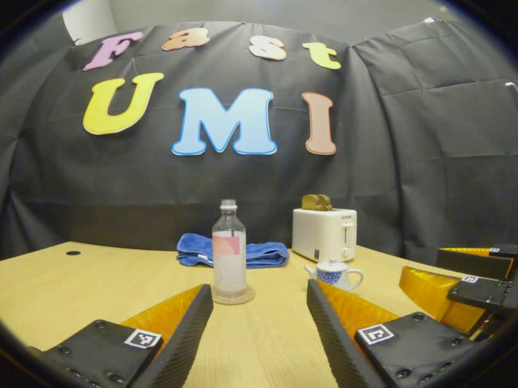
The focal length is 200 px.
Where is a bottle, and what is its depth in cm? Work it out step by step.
Pixel: (228, 229)
Opposite edges: (212, 248), (245, 247)
Size in the image = √((245 − 212)² + (248 − 247)²) = 33 px
True size ≈ 5.9 cm
Distance from the camera = focal length × true size ÷ size in the image = 200 × 5.9 ÷ 33 = 35.8 cm
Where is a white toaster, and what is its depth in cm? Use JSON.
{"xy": [324, 229], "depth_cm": 53.4}
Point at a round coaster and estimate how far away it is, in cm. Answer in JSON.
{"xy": [228, 301], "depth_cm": 33.2}
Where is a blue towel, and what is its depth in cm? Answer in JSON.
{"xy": [268, 254], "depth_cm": 54.9}
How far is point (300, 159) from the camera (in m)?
0.736
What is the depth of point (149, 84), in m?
0.642
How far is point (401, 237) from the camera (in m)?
0.678
